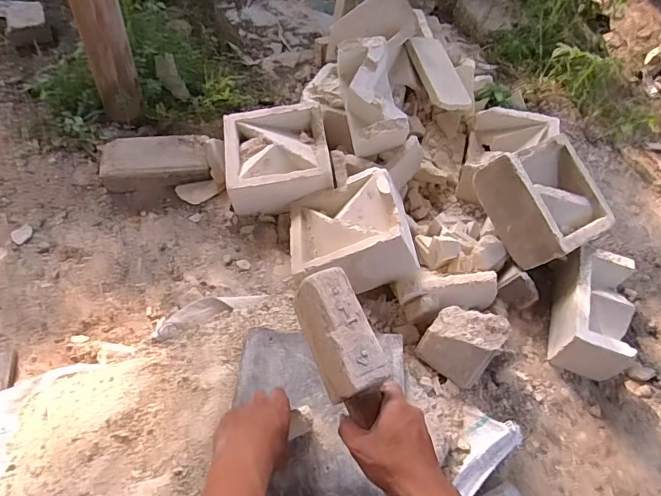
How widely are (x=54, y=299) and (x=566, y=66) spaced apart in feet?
4.302

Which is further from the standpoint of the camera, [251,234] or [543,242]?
[251,234]

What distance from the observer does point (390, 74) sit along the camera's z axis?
1.122 m

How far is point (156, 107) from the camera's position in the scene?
43.98 inches

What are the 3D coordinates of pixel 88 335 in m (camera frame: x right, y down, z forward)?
(-0.404, 0.147, 0.807)

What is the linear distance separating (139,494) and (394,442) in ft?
1.152

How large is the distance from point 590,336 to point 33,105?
1295 mm

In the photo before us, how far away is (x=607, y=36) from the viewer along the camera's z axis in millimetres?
1751

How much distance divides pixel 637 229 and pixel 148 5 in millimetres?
1179

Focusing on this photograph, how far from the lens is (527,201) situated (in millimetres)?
804

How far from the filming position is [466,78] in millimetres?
1142

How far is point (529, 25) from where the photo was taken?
1.365 meters

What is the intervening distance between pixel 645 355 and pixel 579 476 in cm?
25.9

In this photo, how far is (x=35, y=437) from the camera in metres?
0.686

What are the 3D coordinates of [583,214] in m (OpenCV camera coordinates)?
(0.464, -0.061, 0.865)

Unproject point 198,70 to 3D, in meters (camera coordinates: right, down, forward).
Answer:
(-0.303, -0.407, 1.120)

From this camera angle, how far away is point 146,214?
97.1 centimetres

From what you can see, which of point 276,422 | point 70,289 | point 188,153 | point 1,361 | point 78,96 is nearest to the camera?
point 276,422

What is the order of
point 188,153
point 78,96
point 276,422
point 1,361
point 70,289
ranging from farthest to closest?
1. point 78,96
2. point 188,153
3. point 70,289
4. point 1,361
5. point 276,422

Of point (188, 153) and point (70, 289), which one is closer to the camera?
point (70, 289)

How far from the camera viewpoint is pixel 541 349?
2.708 feet

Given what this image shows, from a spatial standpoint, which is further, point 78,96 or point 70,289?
point 78,96

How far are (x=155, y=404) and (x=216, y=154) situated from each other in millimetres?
493
